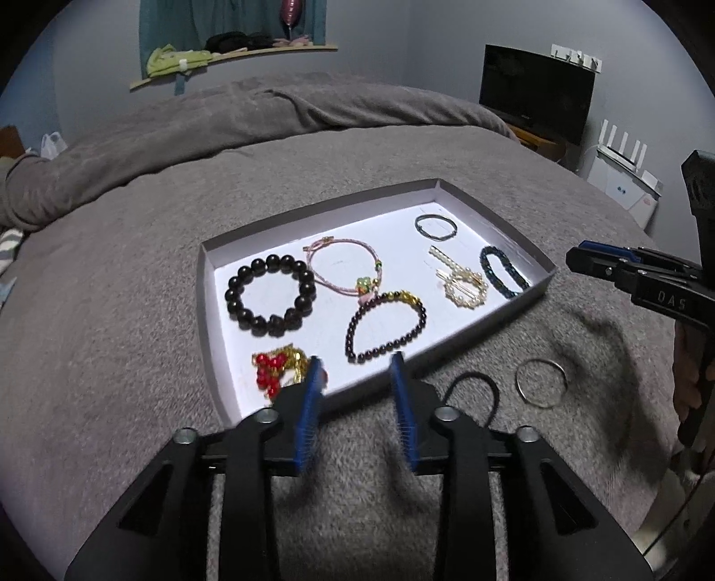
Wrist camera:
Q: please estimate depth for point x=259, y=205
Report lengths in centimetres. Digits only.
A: 33.9
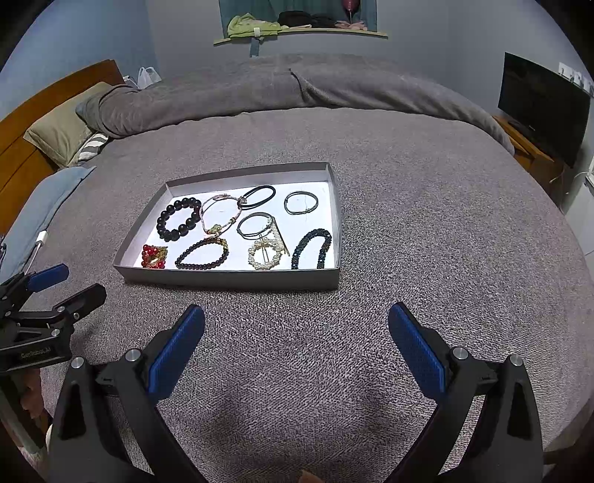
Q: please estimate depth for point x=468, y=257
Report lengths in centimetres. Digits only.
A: 22.3
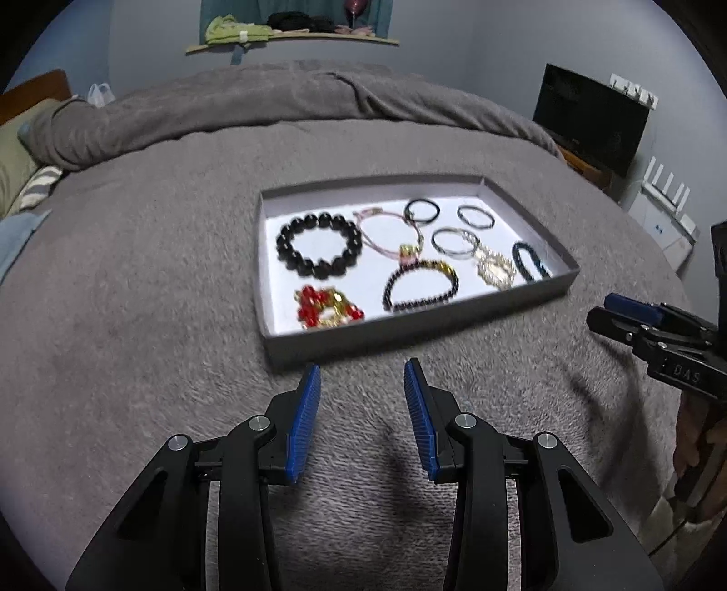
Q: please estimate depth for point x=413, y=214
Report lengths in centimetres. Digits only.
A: 30.3
